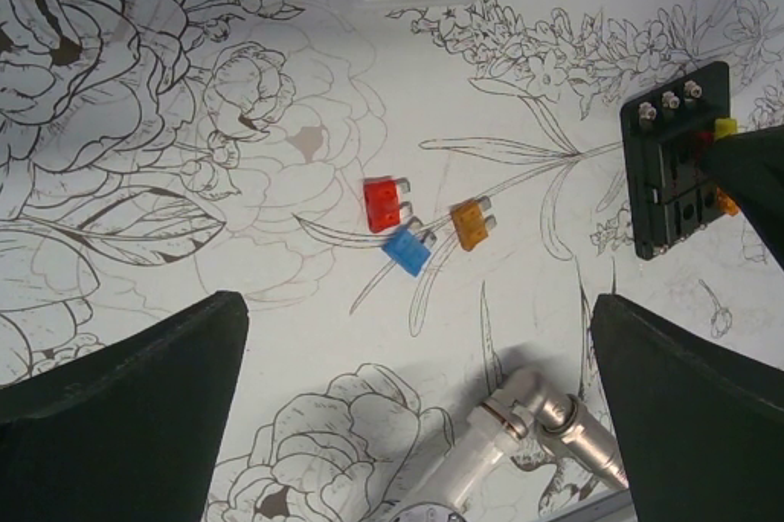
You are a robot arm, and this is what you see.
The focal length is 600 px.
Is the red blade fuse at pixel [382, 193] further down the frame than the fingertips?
No.
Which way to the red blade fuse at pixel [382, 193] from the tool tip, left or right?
Left, that's it.
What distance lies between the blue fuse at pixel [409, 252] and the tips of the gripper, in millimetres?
The gap is 94 mm.
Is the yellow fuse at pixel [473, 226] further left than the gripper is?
No
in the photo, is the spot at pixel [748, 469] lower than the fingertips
Yes.
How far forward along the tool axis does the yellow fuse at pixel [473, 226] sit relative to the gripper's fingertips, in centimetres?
Looks like 8.3 cm.
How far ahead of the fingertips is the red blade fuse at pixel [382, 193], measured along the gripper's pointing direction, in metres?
About 0.077 m, forward only.
